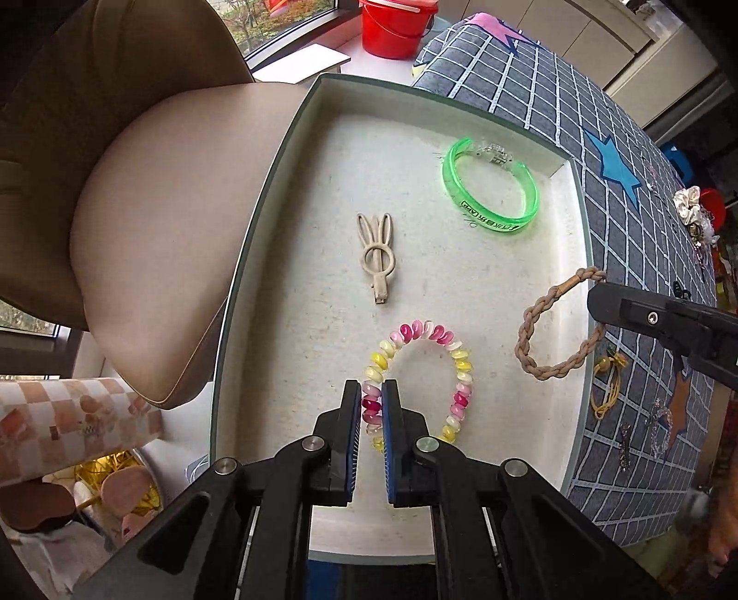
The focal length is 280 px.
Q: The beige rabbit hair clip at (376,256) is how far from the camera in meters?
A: 0.158 m
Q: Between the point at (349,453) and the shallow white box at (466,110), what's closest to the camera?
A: the point at (349,453)
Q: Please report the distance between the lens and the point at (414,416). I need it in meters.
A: 0.098 m
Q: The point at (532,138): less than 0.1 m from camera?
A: no
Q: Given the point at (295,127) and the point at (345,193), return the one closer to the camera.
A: the point at (295,127)
